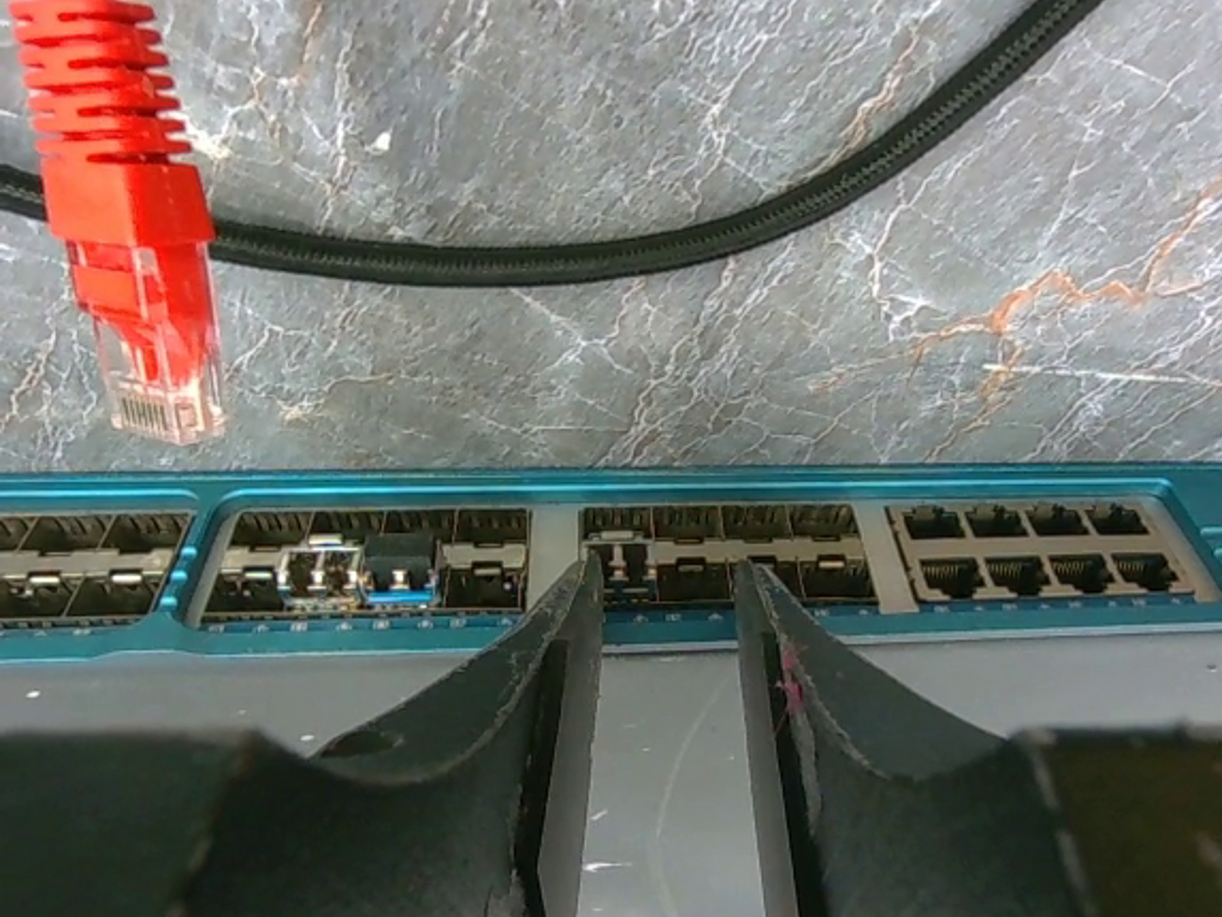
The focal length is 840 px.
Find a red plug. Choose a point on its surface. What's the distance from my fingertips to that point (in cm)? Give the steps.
Where the fingertips would meet: pixel (667, 583), depth ≈ 14.9 cm
Red plug: pixel (124, 207), depth ≈ 7.9 cm
Forward = object depth - fingertip depth = 7.9 - 14.9 = -7.0 cm
Right of the fingertips ≈ -5.1 cm
Down from the fingertips ≈ -4.6 cm
Distance = √(forward² + right² + down²) = √((-7.0)² + (-5.1)² + (-4.6)²) = 9.8 cm
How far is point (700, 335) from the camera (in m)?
0.157
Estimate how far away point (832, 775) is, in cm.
7.0
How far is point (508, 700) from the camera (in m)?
0.086
